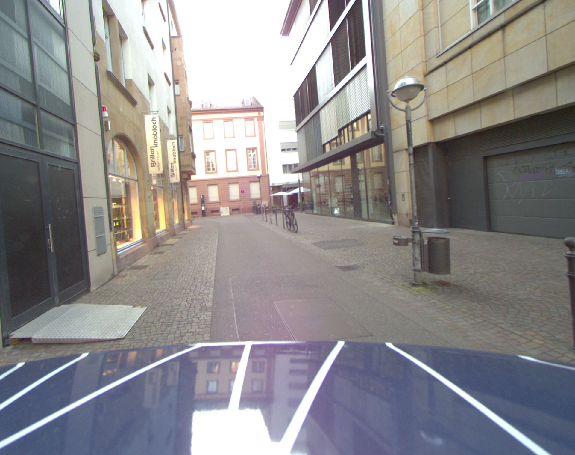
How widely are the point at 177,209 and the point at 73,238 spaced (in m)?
12.4

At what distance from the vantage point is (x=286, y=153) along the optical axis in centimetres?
3559

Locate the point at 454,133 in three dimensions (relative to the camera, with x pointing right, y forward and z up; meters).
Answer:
(5.17, 9.31, 3.00)

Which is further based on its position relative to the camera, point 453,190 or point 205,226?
point 205,226

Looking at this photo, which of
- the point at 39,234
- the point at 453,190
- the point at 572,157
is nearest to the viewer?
the point at 39,234

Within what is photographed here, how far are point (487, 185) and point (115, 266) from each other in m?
10.7

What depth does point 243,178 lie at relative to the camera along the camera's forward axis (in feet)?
113

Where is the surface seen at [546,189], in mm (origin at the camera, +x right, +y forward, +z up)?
(6309, 7764, 990)

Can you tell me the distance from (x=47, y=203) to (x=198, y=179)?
3114 centimetres

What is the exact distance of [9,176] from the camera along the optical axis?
289 cm

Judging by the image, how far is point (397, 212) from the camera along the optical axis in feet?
40.2

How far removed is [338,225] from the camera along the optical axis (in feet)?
49.0

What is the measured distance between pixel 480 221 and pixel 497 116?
3182mm

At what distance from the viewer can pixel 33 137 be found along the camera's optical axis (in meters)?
4.05

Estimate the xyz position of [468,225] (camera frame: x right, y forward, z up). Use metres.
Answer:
(5.77, 9.93, 0.12)

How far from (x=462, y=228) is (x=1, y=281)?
1170cm

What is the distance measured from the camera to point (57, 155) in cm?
415

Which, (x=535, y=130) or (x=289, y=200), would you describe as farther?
(x=289, y=200)

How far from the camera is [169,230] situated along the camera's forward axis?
1265cm

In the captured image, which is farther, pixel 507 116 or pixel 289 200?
pixel 289 200

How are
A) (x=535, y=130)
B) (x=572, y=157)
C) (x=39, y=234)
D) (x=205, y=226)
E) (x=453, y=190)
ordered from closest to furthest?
(x=39, y=234) < (x=572, y=157) < (x=535, y=130) < (x=453, y=190) < (x=205, y=226)

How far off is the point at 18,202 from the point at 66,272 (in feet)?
4.73

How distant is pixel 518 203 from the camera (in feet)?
27.9
